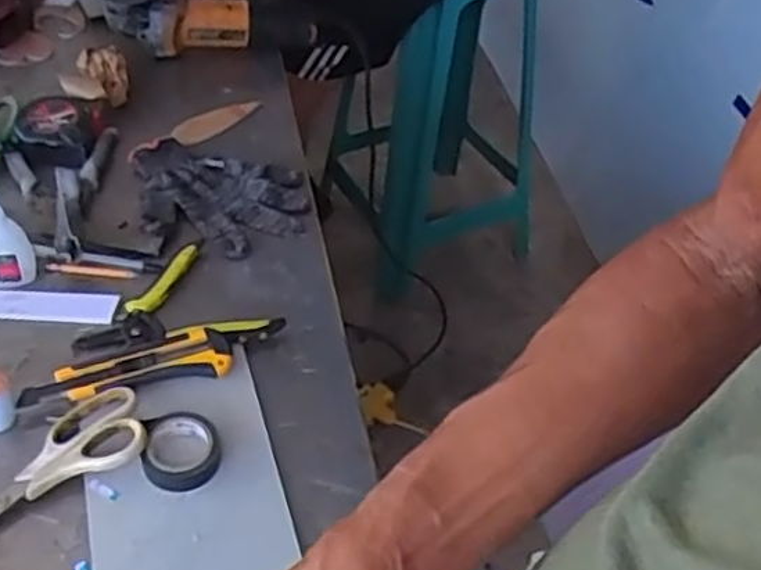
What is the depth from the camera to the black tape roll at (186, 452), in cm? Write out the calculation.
Opposite edges: (141, 454), (222, 454)
Real size parallel to the image plane: about 6.0 cm
Apparent size = 222 - 141 = 81 px
Focal length: about 870 px
Distance = focal length * real size / apparent size = 870 * 6.0 / 81 = 64.4 cm
